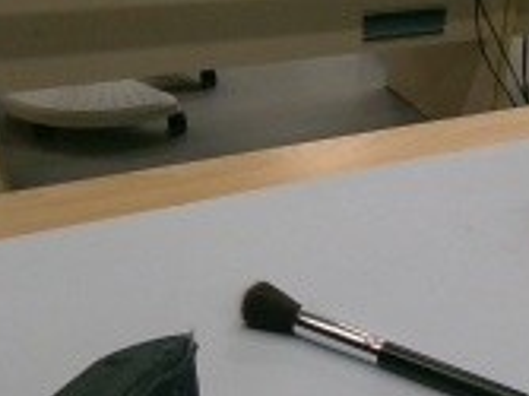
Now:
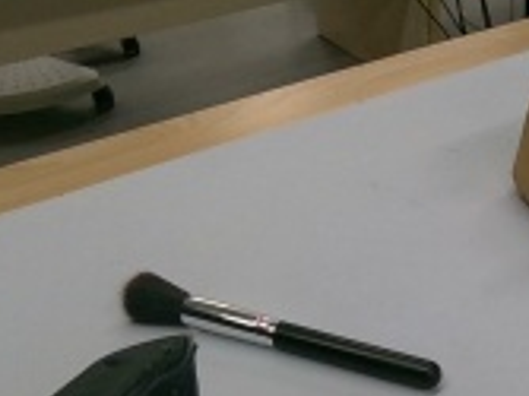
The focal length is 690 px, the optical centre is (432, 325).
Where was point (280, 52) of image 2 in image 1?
[348, 98]
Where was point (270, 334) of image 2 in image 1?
[375, 351]
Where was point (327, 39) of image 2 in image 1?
[394, 92]
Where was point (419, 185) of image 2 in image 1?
[511, 234]
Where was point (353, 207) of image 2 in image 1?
[449, 247]
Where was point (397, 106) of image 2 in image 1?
[490, 159]
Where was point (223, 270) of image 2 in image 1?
[329, 290]
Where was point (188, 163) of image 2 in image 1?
[297, 189]
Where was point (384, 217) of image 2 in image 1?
[479, 259]
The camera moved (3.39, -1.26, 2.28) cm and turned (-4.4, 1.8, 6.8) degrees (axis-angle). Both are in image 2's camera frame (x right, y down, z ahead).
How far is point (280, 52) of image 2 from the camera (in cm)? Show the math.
Match in image 1: (348, 98)
Lens distortion: small
Without the rotation = (348, 98) rotated by (4.4, -1.8, -6.8) degrees = (293, 50)
Disparity in x = 293 − 280 = 13 px
Pixels from centre = 293 − 432 = -139 px
Depth = (focal length × move right − pixels from centre × move ahead) ÷ disparity = (690 × 3.39 − (-139) × 2.28) ÷ 13 = (2339.1 − (-316.92)) ÷ 13 = 2656.02 ÷ 13 = 204.3 cm
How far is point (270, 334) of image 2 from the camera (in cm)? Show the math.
Match in image 1: (375, 351)
Lens distortion: small
Without the rotation = (375, 351) rotated by (4.4, -1.8, -6.8) degrees = (354, 306)
Disparity in x = 354 − 270 = 84 px
Pixels from centre = 354 − 432 = -78 px
Depth = (focal length × move right − pixels from centre × move ahead) ÷ disparity = (690 × 3.39 − (-78) × 2.28) ÷ 84 = (2339.1 − (-177.84)) ÷ 84 = 2516.94 ÷ 84 = 30.0 cm
